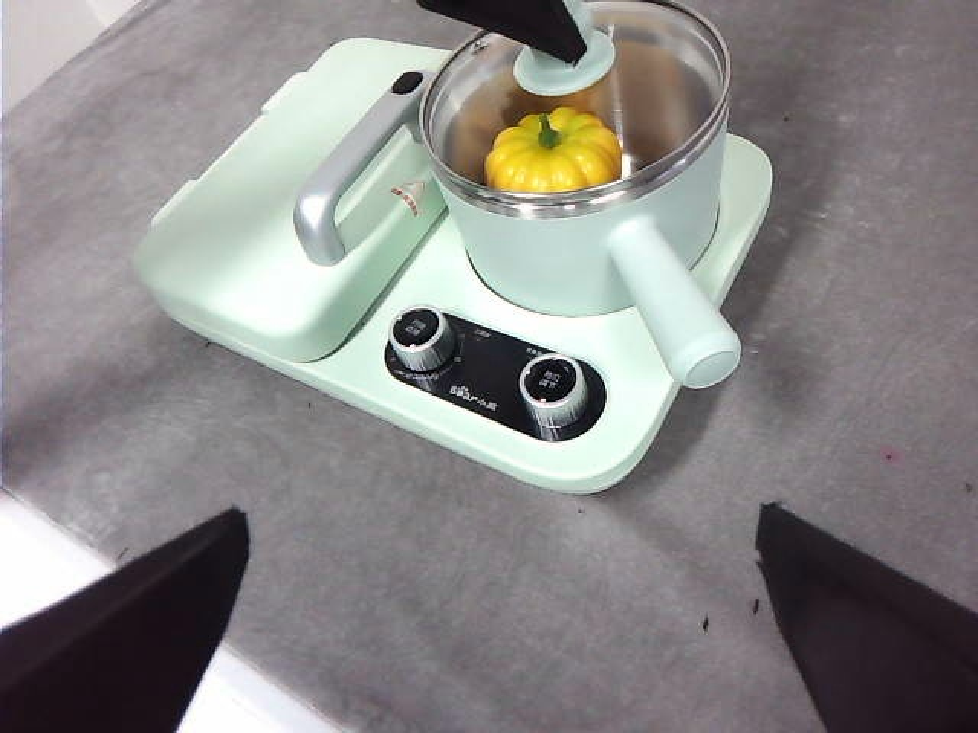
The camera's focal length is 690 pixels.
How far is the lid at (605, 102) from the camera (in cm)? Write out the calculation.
Physical span ≈ 15.5 cm
Edge pixels: (429, 151), (728, 69)
Apparent span = √((728 − 429)² + (151 − 69)²) = 310 px
Distance from the camera = focal length × physical span ÷ apparent span = 690 × 15.5 ÷ 310 = 34.5 cm
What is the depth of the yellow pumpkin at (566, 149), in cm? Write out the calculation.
Physical span ≈ 7.4 cm
Edge pixels: (492, 149), (621, 149)
Apparent span = 621 − 492 = 129 px
Distance from the camera = focal length × physical span ÷ apparent span = 690 × 7.4 ÷ 129 = 39.6 cm
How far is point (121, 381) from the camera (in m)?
0.508
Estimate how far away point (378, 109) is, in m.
0.411
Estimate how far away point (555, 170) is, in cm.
38.2
